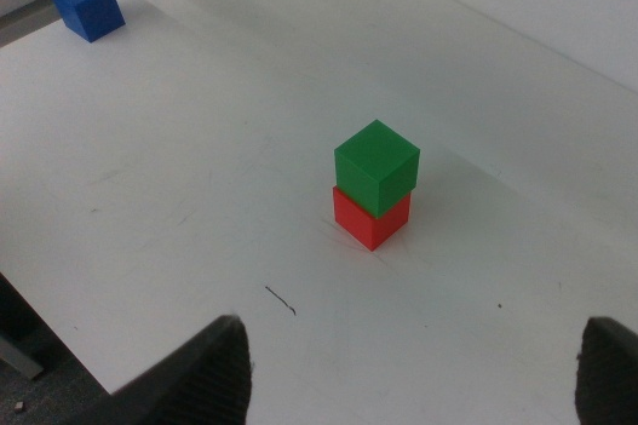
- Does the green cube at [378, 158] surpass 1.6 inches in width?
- Yes.
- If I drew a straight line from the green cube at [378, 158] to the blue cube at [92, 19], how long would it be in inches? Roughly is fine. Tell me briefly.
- Around 17 inches.
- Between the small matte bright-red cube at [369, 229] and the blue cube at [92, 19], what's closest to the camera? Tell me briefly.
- Going with the small matte bright-red cube.
